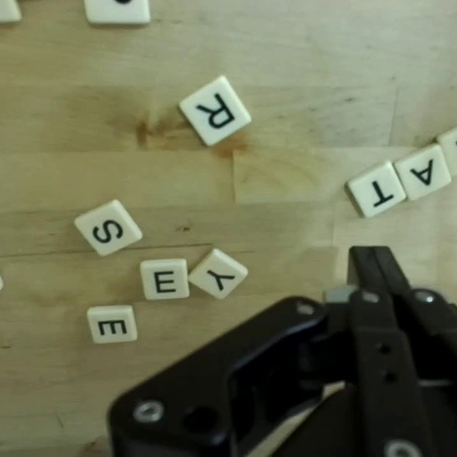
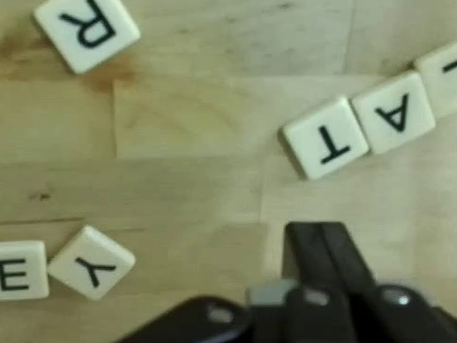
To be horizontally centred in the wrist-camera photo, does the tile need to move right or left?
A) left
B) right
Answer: A)
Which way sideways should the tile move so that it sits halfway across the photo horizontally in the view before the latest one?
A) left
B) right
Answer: A)
